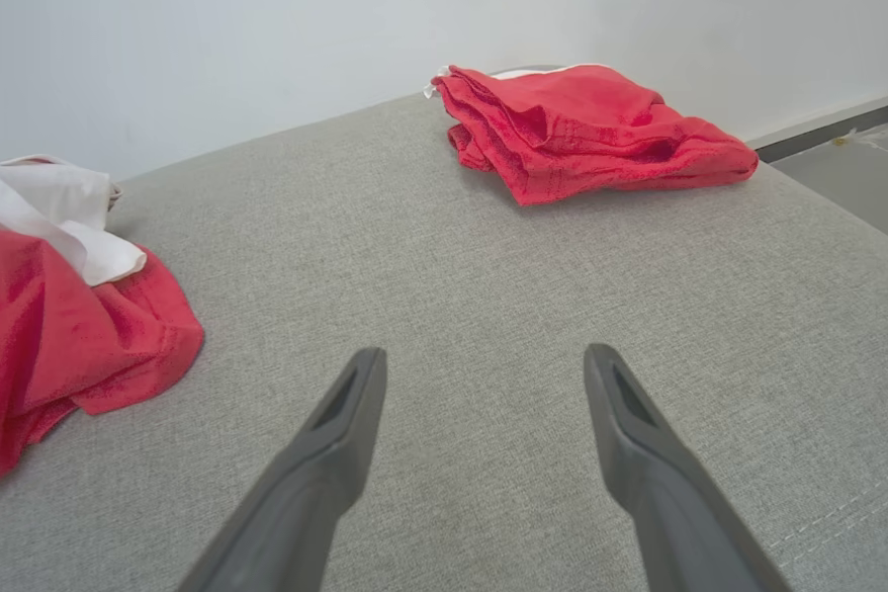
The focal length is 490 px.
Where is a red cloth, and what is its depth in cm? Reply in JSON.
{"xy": [570, 129], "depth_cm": 24.9}
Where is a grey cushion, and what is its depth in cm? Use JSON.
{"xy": [822, 366], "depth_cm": 20.5}
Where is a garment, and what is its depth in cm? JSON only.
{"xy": [50, 196], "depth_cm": 26.8}
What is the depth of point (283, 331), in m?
0.239
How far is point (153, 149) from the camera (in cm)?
55.8
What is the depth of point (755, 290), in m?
0.232
